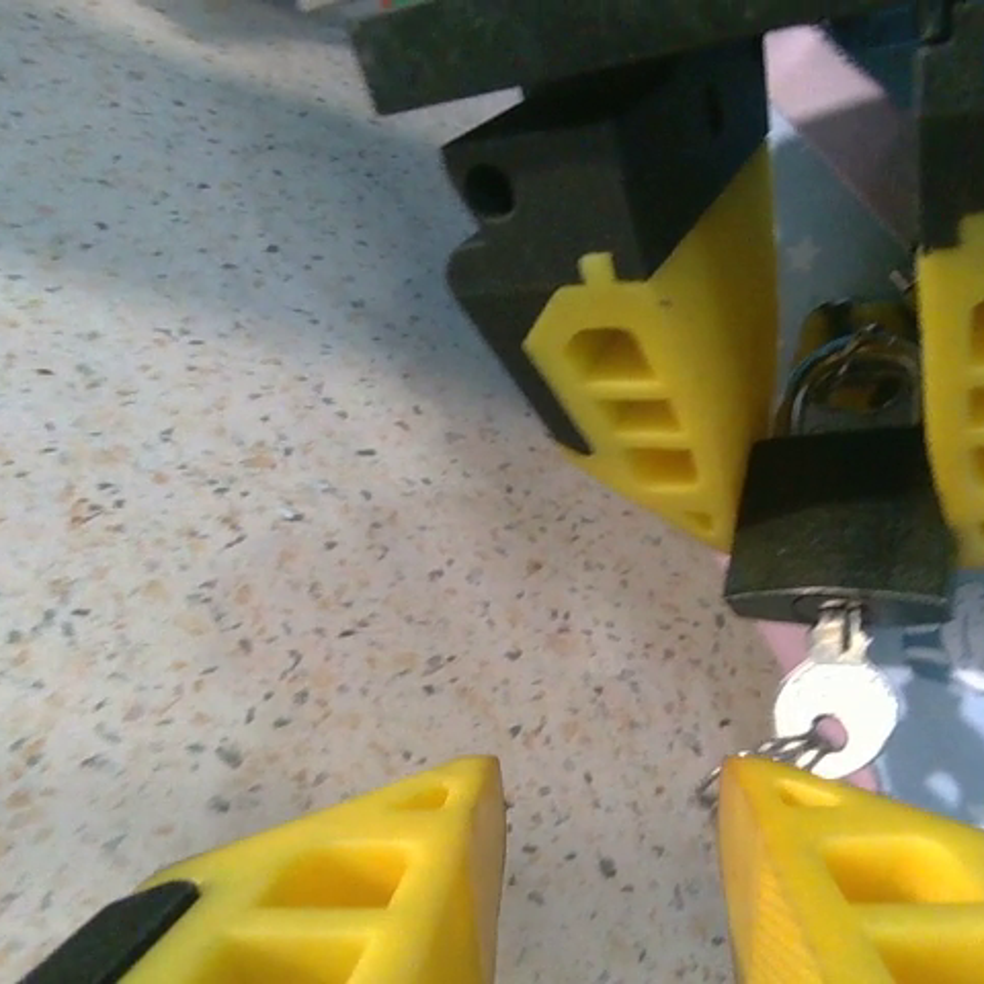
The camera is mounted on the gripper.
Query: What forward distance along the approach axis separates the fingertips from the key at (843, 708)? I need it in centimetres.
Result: 1.6
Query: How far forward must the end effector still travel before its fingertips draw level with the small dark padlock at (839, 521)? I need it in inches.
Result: 1.3
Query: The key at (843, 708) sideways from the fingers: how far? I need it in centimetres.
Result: right: 3.1
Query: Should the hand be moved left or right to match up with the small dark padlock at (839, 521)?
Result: right
